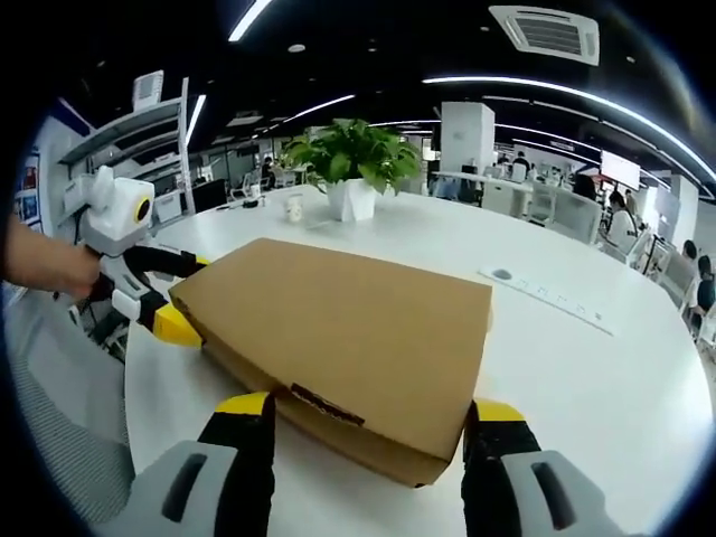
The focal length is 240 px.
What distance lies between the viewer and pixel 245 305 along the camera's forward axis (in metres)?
0.155

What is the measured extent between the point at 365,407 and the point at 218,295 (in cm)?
15.3

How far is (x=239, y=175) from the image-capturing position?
17.447 feet

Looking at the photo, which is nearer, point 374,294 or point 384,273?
point 374,294

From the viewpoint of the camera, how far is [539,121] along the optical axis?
3513 millimetres

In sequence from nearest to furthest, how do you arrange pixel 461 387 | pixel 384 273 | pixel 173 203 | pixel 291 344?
pixel 461 387, pixel 291 344, pixel 384 273, pixel 173 203

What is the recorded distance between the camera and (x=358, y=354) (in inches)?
4.60

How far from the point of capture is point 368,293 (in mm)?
162

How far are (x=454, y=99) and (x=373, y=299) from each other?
235.42 inches

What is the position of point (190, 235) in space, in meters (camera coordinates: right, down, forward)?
(-0.691, -0.205, 0.711)

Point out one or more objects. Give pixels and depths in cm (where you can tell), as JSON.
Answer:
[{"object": "closed shoe box", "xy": [340, 336], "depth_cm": 12.8}, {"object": "white table", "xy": [582, 369]}, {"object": "plant", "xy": [349, 157], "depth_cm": 54.3}]

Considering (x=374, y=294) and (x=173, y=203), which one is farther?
(x=173, y=203)

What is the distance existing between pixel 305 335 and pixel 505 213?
319.6cm

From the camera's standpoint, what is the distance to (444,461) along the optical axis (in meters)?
0.070

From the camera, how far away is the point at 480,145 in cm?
405.1

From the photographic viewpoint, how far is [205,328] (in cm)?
14.2

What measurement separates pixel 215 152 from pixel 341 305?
7.197 m

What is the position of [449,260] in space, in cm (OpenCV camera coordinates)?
(15.8, -5.5, 44.5)
